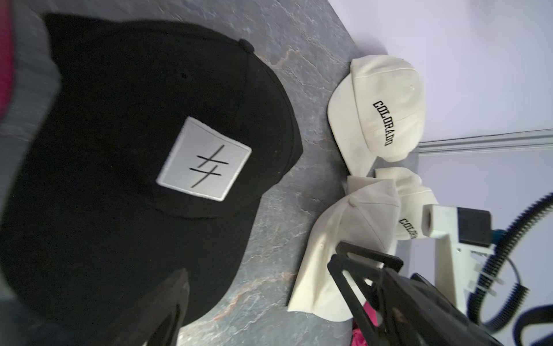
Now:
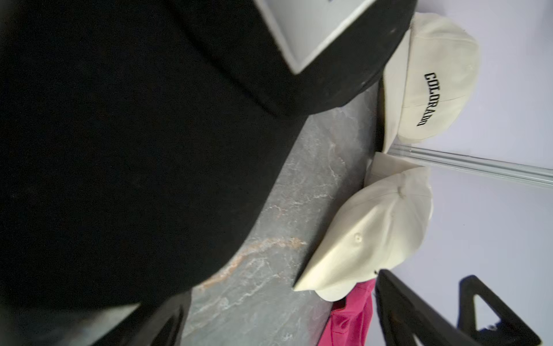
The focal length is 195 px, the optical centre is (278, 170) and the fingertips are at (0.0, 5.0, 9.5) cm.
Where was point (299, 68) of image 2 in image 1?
[221, 196]
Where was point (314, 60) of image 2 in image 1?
[228, 192]
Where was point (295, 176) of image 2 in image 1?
[268, 229]
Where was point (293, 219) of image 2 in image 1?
[277, 259]
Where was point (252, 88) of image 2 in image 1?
[200, 214]
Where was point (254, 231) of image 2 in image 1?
[242, 277]
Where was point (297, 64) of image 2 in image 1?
[219, 197]
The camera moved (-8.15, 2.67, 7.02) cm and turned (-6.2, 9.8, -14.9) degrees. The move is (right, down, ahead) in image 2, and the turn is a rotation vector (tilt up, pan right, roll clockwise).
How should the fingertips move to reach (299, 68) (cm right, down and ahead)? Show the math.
Same point in image 1: (221, 196)
Lens distortion: small
Corrected for the turn = (221, 196) rotated by (6.2, -9.8, 14.9) degrees = (181, 155)
Disparity in x = 181 - 299 = -118 px
Pixels from centre = 181 - 278 = -97 px
Depth = (focal length × move right - pixels from centre × move ahead) / disparity = (195 × (-8.15) - (-97) × 7.02) / (-118) = (-1589.25 - (-680.94)) / (-118) = -908.31 / (-118) = 7.7 cm
Right of the camera ≈ 0.8 cm
Down from the camera ≈ -3.8 cm
From the fingertips = (right, down, depth) - fingertips = (0.8, -3.8, 7.7) - (0.0, 5.0, 9.5) = (0.8, -8.8, -1.8) cm
Would closing now pinch that exact spot? no
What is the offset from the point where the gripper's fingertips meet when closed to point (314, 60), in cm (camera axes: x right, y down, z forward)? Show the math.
Same point in image 1: (228, 192)
Lens distortion: small
Corrected for the turn = (228, 192) rotated by (6.2, -9.8, 14.9) degrees = (189, 153)
Disparity in x = 189 - 314 = -125 px
Pixels from centre = 189 - 278 = -89 px
Depth = (focal length × move right - pixels from centre × move ahead) / disparity = (195 × (-8.15) - (-89) × 7.02) / (-125) = (-1589.25 - (-624.78)) / (-125) = -964.47 / (-125) = 7.7 cm
Right of the camera ≈ 1.4 cm
Down from the camera ≈ -4.1 cm
From the fingertips = (right, down, depth) - fingertips = (1.4, -4.1, 7.7) - (0.0, 5.0, 9.5) = (1.4, -9.1, -1.8) cm
Would closing now pinch that exact spot? no
